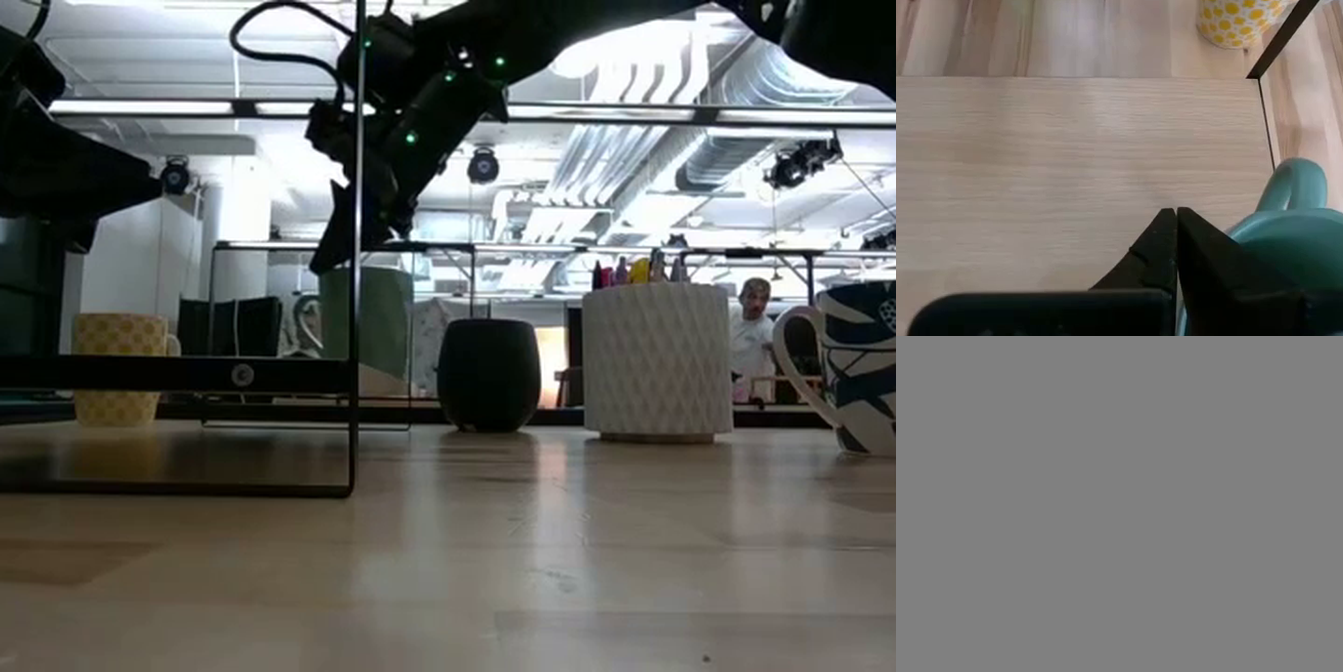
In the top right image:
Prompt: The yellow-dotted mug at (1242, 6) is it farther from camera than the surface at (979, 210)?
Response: yes

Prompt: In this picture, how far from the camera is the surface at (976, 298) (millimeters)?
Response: The depth is 37 millimeters.

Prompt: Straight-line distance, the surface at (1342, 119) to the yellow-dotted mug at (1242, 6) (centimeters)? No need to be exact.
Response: Somewhere around 13 centimeters.

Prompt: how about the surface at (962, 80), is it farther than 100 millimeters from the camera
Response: yes

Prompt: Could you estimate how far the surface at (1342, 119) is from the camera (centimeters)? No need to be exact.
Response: That's 27 centimeters.

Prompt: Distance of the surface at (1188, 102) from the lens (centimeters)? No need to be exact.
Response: It's roughly 22 centimeters from the lens.

